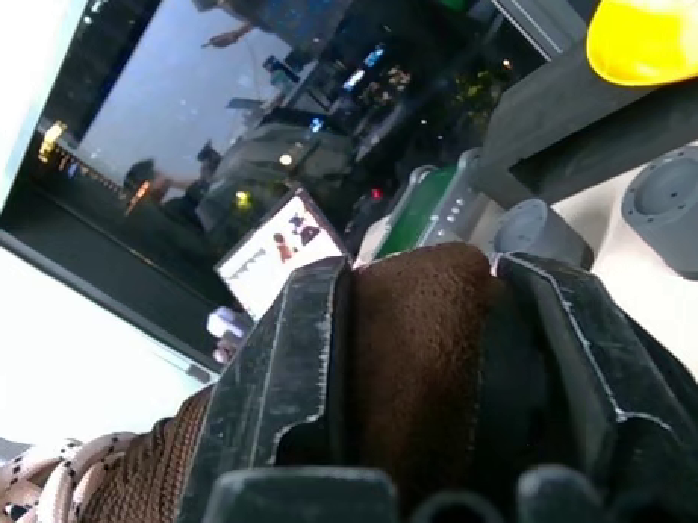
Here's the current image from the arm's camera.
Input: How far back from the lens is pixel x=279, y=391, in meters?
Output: Approx. 0.064 meters
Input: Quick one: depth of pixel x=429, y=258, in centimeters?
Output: Approx. 9.3 centimeters
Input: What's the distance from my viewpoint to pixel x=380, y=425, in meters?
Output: Approx. 0.073 meters
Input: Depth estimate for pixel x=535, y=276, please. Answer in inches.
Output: Approx. 3.3 inches
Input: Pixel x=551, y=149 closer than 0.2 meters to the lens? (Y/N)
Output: N
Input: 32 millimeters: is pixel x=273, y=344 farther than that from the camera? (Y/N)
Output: Y
